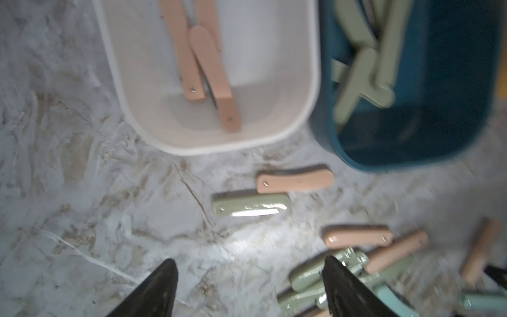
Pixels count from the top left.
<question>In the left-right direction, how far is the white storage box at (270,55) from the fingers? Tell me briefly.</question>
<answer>Around 2.3 cm right.</answer>
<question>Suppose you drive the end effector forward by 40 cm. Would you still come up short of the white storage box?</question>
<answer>no</answer>
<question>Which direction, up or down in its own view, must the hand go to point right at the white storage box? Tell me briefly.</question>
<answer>Direction: up.</answer>
